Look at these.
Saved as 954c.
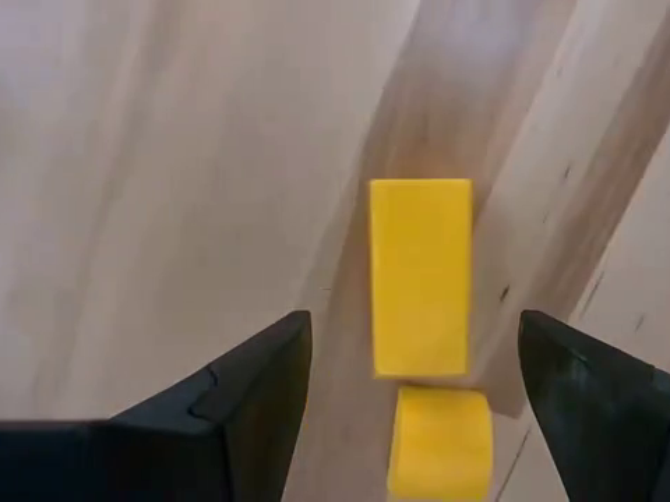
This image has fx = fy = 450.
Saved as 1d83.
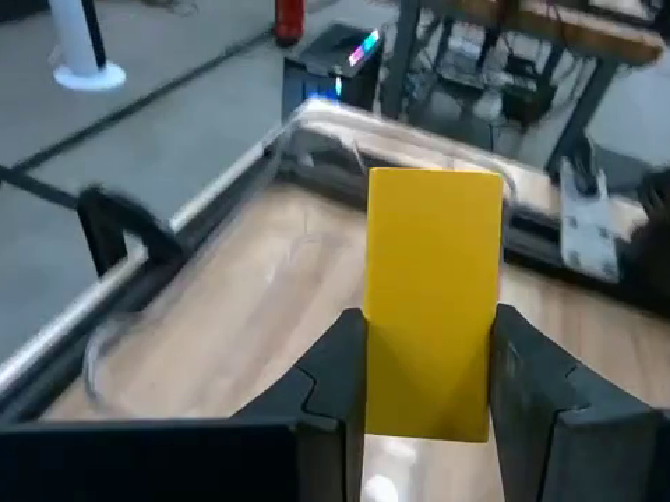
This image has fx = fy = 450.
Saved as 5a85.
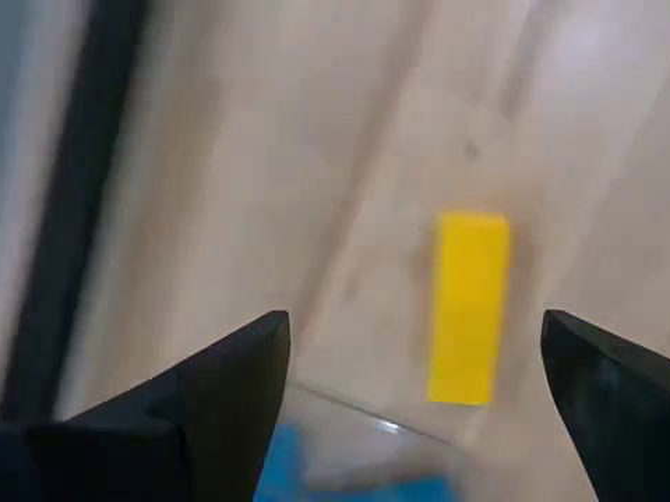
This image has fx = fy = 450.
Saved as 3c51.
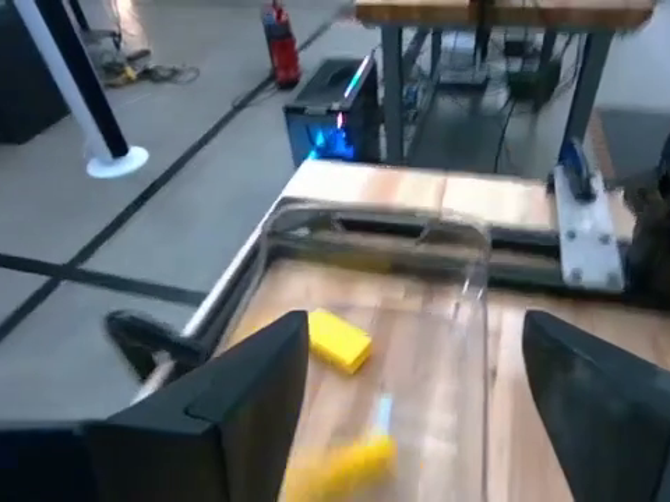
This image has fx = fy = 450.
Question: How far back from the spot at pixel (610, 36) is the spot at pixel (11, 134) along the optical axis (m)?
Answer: 1.565 m

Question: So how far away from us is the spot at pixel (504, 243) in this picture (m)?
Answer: 0.429 m

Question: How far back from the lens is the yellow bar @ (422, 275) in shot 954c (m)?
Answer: 0.131 m

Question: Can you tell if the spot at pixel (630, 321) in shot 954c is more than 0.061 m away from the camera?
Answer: yes

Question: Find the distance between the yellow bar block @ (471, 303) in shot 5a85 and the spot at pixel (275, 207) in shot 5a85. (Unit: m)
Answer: 0.088 m

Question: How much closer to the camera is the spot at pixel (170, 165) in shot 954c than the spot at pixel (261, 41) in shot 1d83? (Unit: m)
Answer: 2.775 m

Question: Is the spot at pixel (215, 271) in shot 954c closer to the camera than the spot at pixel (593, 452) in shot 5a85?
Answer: no

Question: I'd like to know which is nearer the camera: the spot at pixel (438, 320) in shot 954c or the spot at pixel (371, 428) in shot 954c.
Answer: the spot at pixel (438, 320) in shot 954c

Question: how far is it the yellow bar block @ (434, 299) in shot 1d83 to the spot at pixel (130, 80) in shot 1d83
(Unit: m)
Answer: 2.613 m

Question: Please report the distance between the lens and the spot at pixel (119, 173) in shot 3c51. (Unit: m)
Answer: 2.377 m

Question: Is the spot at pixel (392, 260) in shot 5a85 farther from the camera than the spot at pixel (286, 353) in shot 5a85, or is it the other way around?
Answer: the spot at pixel (392, 260) in shot 5a85

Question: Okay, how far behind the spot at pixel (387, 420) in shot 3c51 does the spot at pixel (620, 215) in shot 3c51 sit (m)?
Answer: 0.125 m

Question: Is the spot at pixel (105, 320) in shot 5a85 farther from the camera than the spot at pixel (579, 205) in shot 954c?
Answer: yes

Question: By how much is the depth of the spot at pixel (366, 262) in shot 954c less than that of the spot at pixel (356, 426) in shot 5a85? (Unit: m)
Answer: 0.053 m

